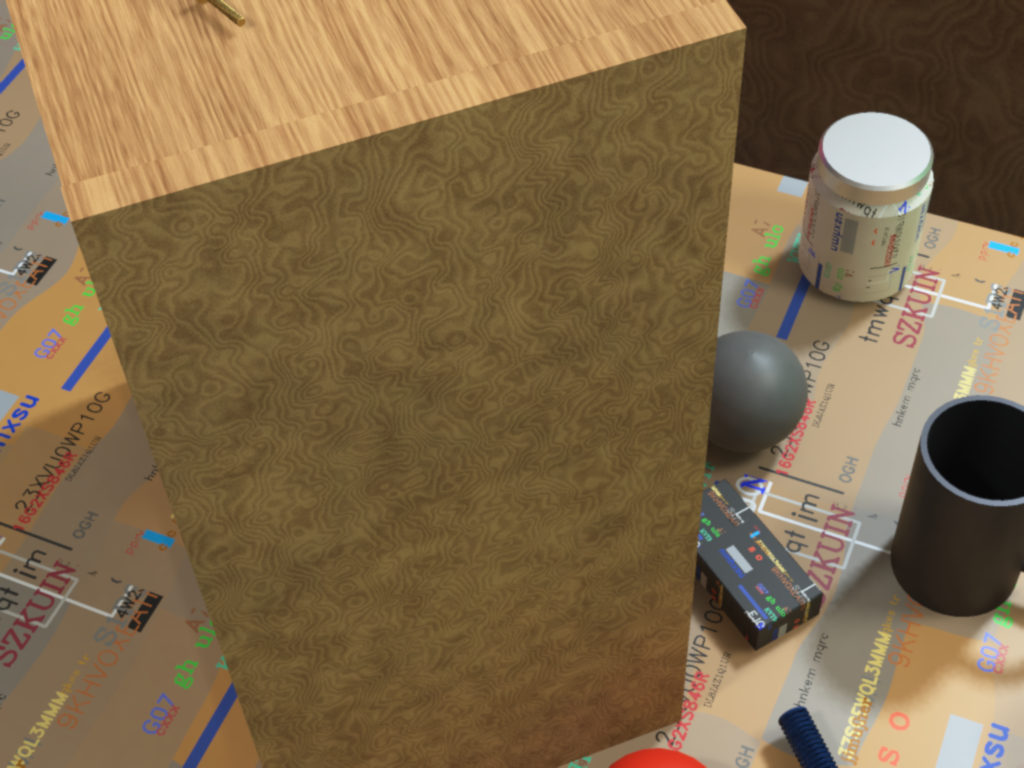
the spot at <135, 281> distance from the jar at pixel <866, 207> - 55.3 centimetres
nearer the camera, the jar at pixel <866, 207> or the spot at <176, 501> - The spot at <176, 501>
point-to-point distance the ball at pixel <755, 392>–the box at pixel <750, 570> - 9.5 centimetres
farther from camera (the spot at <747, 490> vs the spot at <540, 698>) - The spot at <747, 490>
